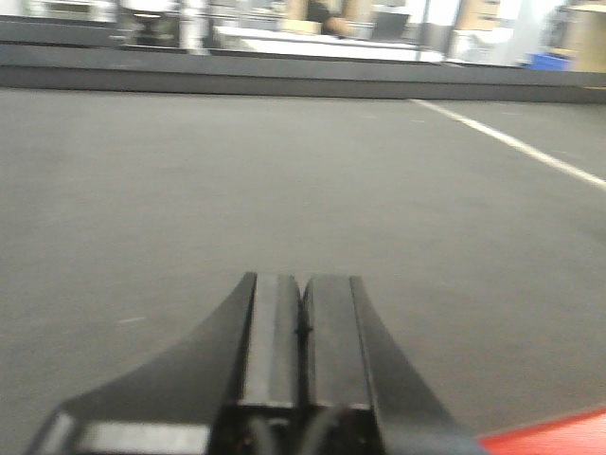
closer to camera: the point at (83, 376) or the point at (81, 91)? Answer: The point at (83, 376)
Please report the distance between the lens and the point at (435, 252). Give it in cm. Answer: 45.1 centimetres
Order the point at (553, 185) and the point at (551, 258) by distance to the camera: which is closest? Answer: The point at (551, 258)
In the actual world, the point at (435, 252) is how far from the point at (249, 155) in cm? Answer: 31.4 centimetres
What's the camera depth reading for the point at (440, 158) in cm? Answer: 69.1 centimetres
